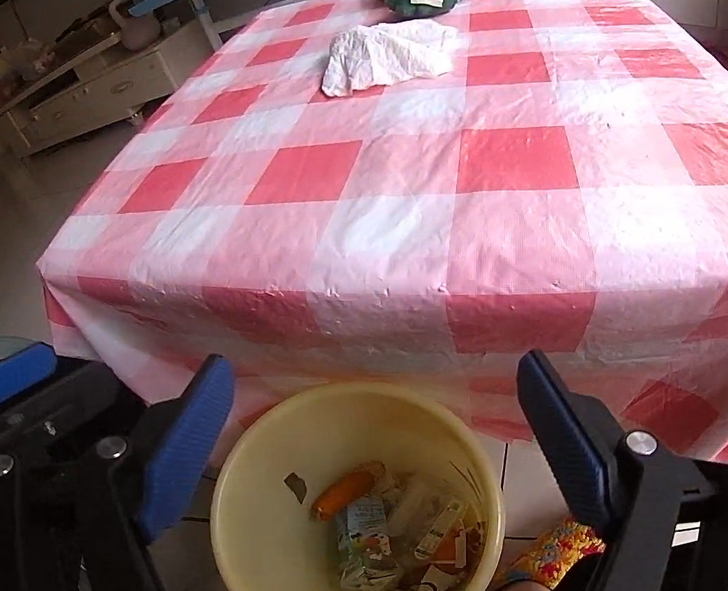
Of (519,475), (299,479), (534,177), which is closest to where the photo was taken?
(534,177)

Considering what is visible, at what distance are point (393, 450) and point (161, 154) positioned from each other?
35.4cm

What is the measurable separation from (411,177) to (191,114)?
0.788ft

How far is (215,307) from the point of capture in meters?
0.20

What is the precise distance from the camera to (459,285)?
0.502ft

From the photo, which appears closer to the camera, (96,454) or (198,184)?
(96,454)

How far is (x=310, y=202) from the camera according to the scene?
0.674 ft

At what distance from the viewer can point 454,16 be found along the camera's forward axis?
12.96 inches

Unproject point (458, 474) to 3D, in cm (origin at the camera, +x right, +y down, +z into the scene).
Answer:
(9.3, 18.1, 39.7)

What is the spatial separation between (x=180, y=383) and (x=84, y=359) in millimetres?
90

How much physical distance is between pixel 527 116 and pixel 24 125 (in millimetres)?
2688

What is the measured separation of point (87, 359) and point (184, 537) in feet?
1.34

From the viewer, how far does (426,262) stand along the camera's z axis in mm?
161

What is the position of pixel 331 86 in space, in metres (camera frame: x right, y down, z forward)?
(-0.024, -0.148, 0.280)

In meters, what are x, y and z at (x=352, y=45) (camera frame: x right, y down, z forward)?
(-0.010, -0.190, 0.288)

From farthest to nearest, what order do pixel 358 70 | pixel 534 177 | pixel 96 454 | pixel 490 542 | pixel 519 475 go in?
pixel 519 475, pixel 358 70, pixel 490 542, pixel 534 177, pixel 96 454

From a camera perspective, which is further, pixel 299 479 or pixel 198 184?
pixel 299 479

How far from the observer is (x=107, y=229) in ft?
0.81

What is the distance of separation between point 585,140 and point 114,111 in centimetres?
192.5

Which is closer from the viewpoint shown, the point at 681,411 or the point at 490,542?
the point at 681,411

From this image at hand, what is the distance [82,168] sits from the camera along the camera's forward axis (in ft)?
4.96

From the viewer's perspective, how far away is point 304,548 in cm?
39.0

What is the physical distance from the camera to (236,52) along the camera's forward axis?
410 mm
